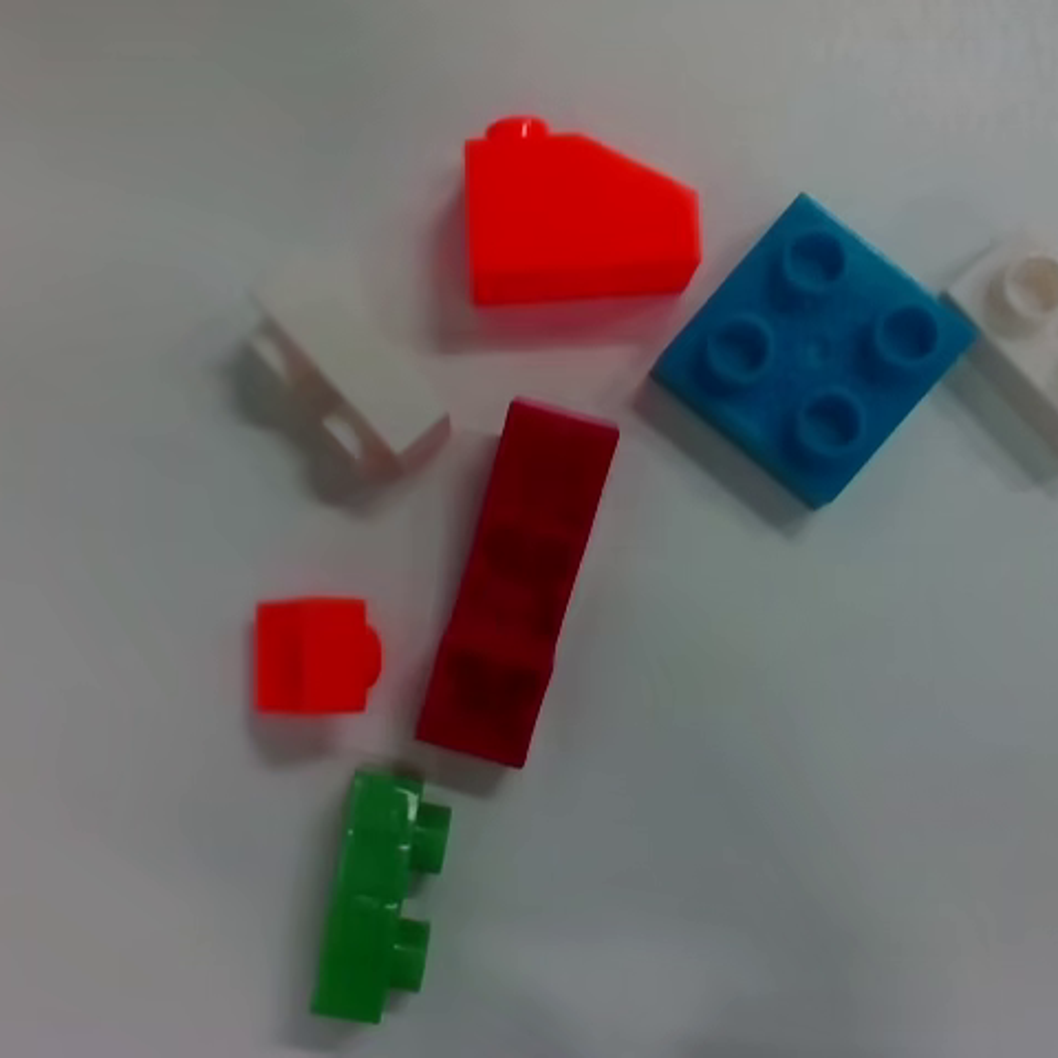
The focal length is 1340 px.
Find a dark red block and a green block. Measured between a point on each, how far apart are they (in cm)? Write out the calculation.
Dark red block: pixel (521, 585), depth ~ 18.5 cm
Green block: pixel (375, 891), depth ~ 17.6 cm
Gap in the image plane ~ 4.4 cm
Depth gap = 18.5 - 17.6 = 0.9 cm
Distance = sqrt(gap in the image plane**2 + depth gap**2) = sqrt(4.4**2 + 0.9**2) = 4.5 cm
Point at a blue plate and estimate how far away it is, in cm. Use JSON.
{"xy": [810, 347], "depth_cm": 18.6}
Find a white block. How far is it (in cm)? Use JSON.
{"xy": [340, 397], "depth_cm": 18.2}
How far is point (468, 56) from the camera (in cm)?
19.9
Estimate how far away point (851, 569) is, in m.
0.191
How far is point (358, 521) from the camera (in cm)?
19.4
